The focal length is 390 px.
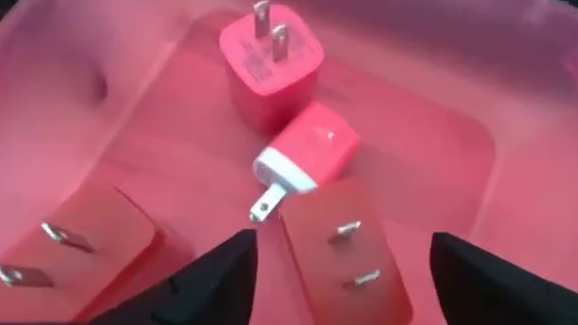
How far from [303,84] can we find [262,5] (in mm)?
32

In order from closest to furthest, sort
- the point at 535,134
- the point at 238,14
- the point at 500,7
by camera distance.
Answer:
the point at 500,7
the point at 535,134
the point at 238,14

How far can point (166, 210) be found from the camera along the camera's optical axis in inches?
6.61

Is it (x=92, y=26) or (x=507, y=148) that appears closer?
(x=92, y=26)

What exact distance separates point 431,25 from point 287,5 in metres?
0.07

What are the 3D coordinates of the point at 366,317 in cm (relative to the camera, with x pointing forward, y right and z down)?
(10.2, 2.1, 4.2)

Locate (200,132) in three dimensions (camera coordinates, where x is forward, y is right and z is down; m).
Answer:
(0.181, -0.040, -0.013)

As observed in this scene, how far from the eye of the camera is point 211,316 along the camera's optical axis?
70mm

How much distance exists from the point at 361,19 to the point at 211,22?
75 mm

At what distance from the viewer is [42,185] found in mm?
171

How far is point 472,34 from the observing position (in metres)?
0.16

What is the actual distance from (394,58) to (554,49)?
0.230ft

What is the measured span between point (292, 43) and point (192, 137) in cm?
6.4

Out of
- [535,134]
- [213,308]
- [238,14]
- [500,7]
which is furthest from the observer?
[238,14]

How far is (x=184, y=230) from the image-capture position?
166 millimetres

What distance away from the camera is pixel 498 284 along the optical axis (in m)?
0.07

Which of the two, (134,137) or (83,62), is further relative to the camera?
(134,137)

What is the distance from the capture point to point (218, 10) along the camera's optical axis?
202 mm

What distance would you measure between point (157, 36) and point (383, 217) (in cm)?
13.1

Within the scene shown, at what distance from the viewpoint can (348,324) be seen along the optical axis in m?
0.10

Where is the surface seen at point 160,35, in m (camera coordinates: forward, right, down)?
(0.183, -0.058, -0.058)

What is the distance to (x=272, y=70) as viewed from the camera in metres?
0.15
